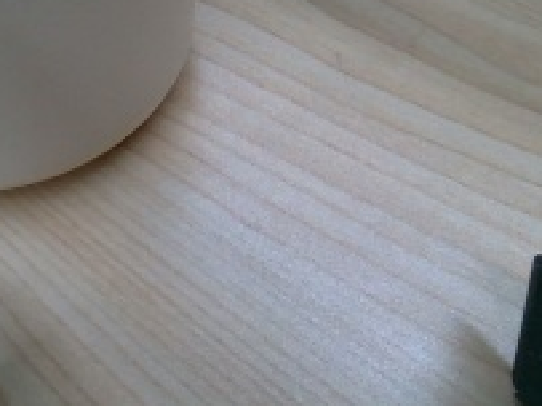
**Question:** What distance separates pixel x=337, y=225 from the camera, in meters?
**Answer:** Close to 0.113 m.

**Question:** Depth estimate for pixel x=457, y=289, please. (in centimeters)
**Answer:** 10.9 cm.

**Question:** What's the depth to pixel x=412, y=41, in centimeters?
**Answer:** 14.1 cm.

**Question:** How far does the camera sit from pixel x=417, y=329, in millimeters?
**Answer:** About 104 mm from the camera.

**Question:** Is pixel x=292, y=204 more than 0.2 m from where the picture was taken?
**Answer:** no

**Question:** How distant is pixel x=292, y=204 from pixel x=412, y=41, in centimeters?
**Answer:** I'd say 5.4 cm.

